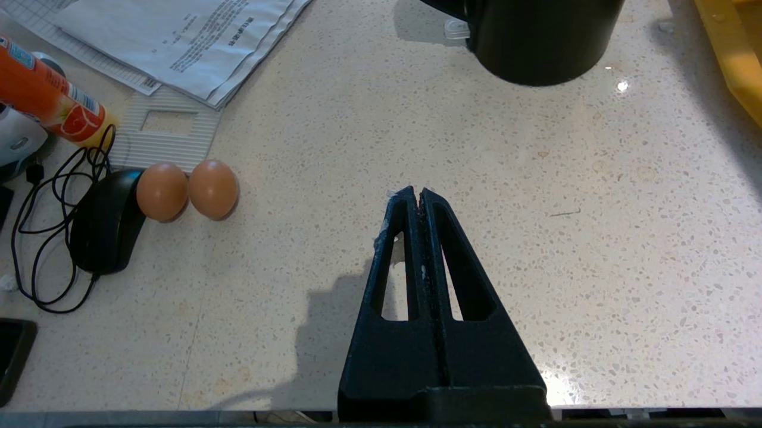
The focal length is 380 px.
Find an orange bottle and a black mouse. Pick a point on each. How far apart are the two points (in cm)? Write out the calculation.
Orange bottle: pixel (53, 101), depth: about 37.7 cm
Black mouse: pixel (107, 219), depth: about 37.7 cm
Gap in the image plane: about 13.0 cm
Depth gap = 37.7 - 37.7 = 0.0 cm
Total distance = sqrt(gap in the image plane^2 + depth gap^2) = sqrt(13.0^2 + 0.0^2) = 13.0 cm
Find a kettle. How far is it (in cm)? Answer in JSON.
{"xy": [539, 35], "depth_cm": 32.6}
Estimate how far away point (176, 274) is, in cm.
37.3
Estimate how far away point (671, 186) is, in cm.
32.0
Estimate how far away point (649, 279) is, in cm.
29.8
